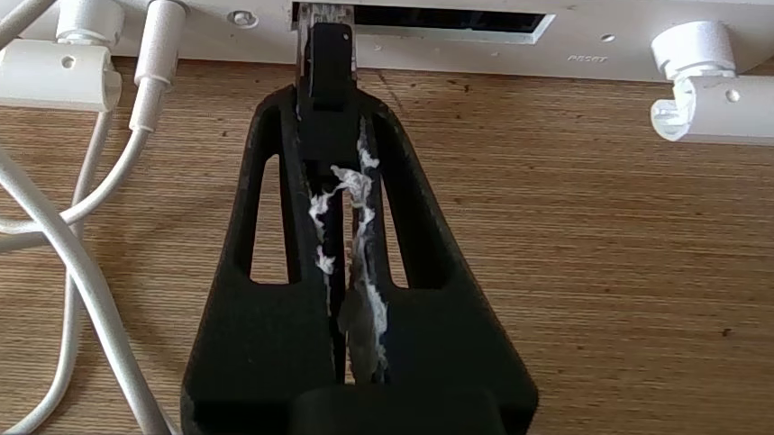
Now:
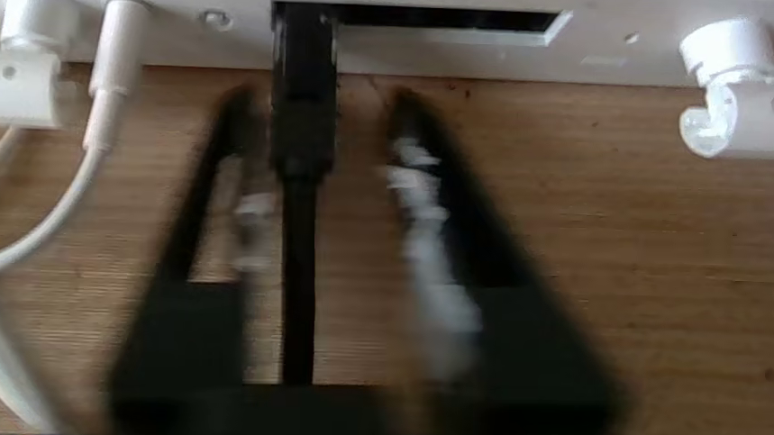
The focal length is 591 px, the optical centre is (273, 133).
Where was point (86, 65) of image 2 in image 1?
[127, 58]
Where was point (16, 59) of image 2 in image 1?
[73, 52]
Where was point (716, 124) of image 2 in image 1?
[681, 113]
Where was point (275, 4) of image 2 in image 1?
[294, 5]
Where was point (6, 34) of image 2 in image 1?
[62, 30]
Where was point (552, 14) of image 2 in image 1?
[538, 16]
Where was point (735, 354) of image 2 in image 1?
[698, 316]
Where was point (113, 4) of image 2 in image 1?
[154, 4]
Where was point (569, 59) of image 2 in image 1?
[556, 57]
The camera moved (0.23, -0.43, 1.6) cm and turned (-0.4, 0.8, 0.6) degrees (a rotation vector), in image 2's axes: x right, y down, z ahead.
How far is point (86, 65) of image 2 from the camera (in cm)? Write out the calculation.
Same point in image 1: (127, 58)
Lens distortion: small
Corrected for the turn = (127, 58) rotated by (0.4, -0.8, -0.6) degrees = (117, 55)
Parallax in x = 117 − 86 = 31 px
Pixels from centre = 117 − 273 = -156 px
Depth = (focal length × move right − pixels from centre × move ahead) / parallax = (591 × 0.23 − (-156) × 1.6) / 31 = (135.93 − (-249.6)) / 31 = 385.53 / 31 = 12.4 cm
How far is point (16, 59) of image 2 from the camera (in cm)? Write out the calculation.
Same point in image 1: (73, 52)
Lens distortion: small
Corrected for the turn = (73, 52) rotated by (0.4, -0.8, -0.6) degrees = (63, 50)
Parallax in x = 63 − 16 = 47 px
Pixels from centre = 63 − 273 = -210 px
Depth = (focal length × move right − pixels from centre × move ahead) / parallax = (591 × 0.23 − (-210) × 1.6) / 47 = (135.93 − (-336)) / 47 = 471.93 / 47 = 10.0 cm
